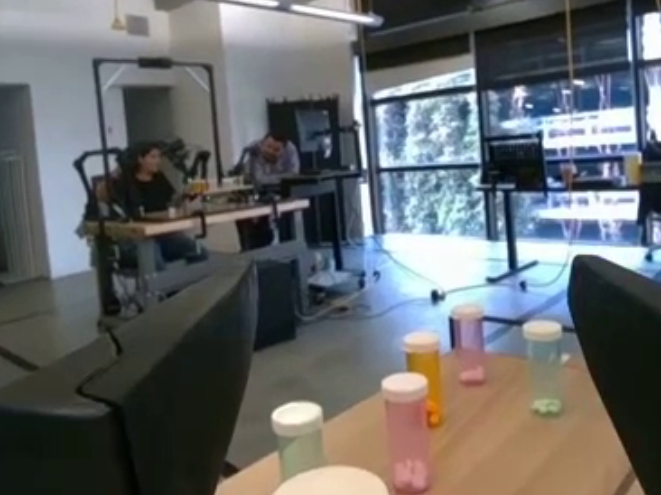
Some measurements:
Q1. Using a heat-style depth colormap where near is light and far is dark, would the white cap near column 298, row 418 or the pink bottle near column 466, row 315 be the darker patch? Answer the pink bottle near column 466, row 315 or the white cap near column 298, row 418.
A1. the pink bottle

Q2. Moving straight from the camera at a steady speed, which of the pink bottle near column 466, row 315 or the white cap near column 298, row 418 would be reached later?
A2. the pink bottle

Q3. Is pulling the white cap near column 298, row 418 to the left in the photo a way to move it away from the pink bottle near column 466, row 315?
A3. yes

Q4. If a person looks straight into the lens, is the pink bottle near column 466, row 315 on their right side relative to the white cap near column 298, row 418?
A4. no

